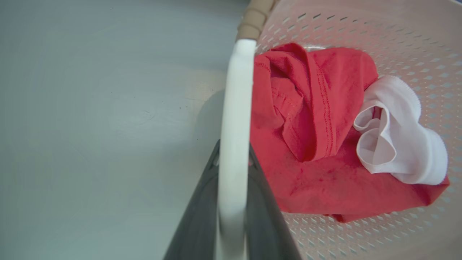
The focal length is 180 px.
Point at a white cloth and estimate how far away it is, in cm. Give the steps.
Pixel: (400, 152)
Endpoints: (366, 89), (420, 183)
Apparent size = sqrt((420 - 366)^2 + (183 - 89)^2) = 108 px
Actual size ≈ 10.7 cm
Depth = focal length * actual size / apparent size = 180 * 10.7 / 108 = 17.8 cm
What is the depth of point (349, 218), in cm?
18.9
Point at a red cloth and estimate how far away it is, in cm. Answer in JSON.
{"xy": [325, 173], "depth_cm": 18.5}
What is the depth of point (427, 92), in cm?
20.3
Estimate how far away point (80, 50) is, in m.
0.173
